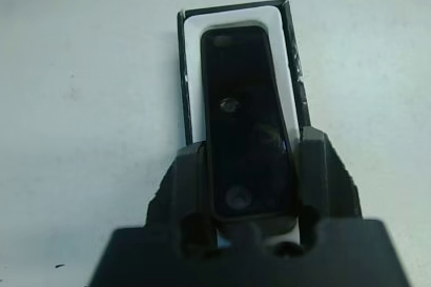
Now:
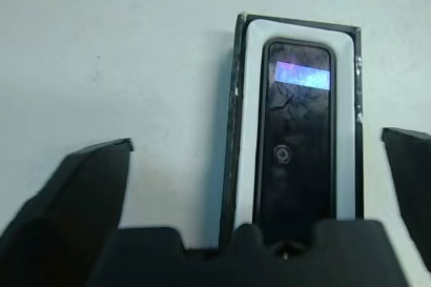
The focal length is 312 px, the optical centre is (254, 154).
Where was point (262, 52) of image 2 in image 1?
[199, 44]
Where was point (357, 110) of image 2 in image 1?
[297, 72]
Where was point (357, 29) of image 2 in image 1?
[286, 1]
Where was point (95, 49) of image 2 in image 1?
[67, 71]
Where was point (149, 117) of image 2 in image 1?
[122, 118]
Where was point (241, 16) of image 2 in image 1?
[180, 13]
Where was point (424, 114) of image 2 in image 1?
[371, 67]
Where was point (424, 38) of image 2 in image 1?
out of view
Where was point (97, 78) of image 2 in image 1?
[72, 94]
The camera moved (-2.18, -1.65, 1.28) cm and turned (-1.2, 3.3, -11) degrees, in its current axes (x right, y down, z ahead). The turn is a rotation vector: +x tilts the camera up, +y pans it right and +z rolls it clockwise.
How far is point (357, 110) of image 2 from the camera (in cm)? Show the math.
In image 1: (297, 72)
Lens distortion: small
Without the rotation = (297, 72) rotated by (1.2, -3.3, 11) degrees = (295, 74)
Shift in x = 295 - 357 = -62 px
Pixels from centre = 295 - 254 = 41 px
Depth = (focal length × move right - pixels from centre × move ahead) / shift = (312 × (-2.18) - 41 × 1.28) / (-62) = (-680.16 - 52.48) / (-62) = -732.64 / (-62) = 11.8 cm
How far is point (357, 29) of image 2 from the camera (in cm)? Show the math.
In image 1: (286, 1)
Lens distortion: small
Without the rotation = (286, 1) rotated by (1.2, -3.3, 11) degrees = (298, 1)
Shift in x = 298 - 357 = -59 px
Pixels from centre = 298 - 254 = 44 px
Depth = (focal length × move right - pixels from centre × move ahead) / shift = (312 × (-2.18) - 44 × 1.28) / (-59) = (-680.16 - 56.32) / (-59) = -736.48 / (-59) = 12.5 cm
